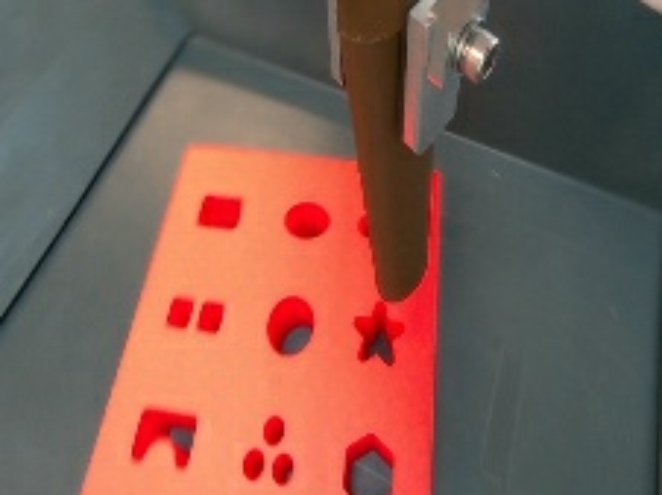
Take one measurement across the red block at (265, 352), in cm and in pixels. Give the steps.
Real size: about 22.6 cm
Edge pixels: (130, 334), (432, 375)
Size in the image = sqrt((432 - 130)^2 + (375 - 334)^2) = 305 px
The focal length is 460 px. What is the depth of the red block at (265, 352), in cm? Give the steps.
Distance from the camera = focal length * real size / size in the image = 460 * 22.6 / 305 = 34.1 cm
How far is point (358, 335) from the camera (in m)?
0.339
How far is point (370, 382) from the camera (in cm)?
32.4
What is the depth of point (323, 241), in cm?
37.2
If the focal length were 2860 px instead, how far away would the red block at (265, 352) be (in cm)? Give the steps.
Distance from the camera = focal length * real size / size in the image = 2860 * 22.6 / 305 = 211.9 cm
